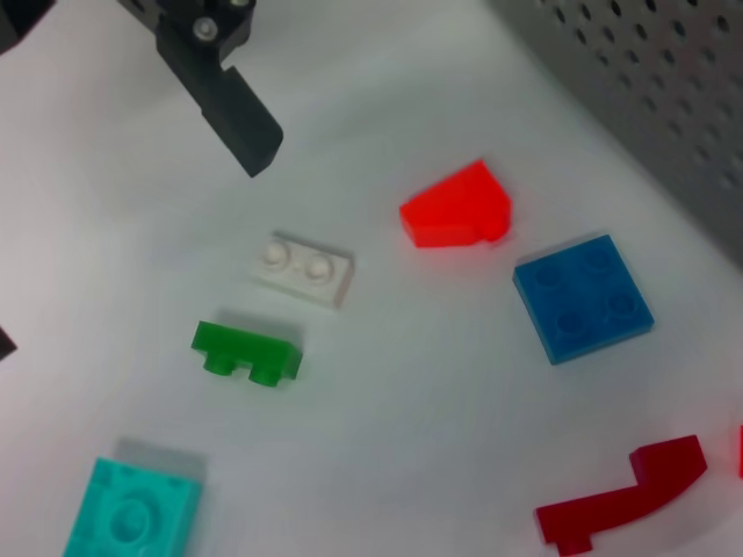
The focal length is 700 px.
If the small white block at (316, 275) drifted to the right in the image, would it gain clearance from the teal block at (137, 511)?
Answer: yes
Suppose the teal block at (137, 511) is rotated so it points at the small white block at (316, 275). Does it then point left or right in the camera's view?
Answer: right
